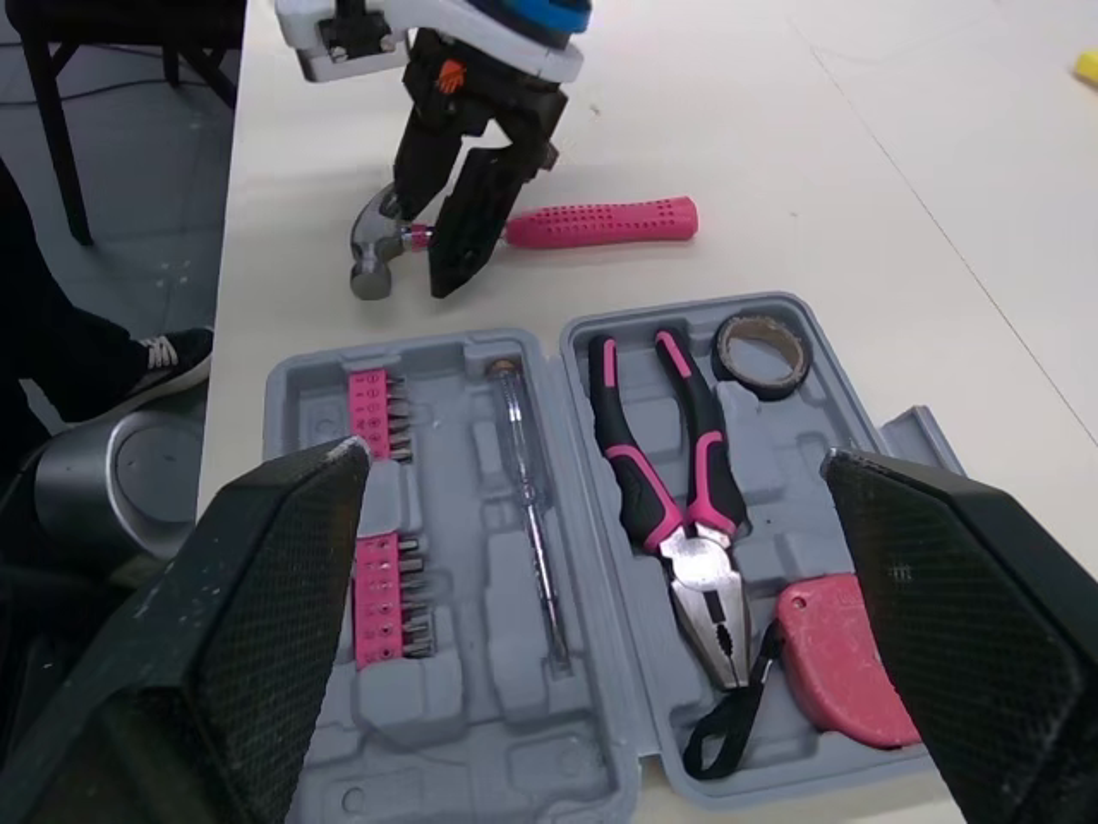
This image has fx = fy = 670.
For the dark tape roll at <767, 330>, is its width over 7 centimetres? No
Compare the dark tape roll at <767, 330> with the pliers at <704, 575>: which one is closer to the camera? Should be the pliers.
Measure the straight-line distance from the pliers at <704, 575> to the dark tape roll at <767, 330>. Somewhere around 12.4 centimetres.
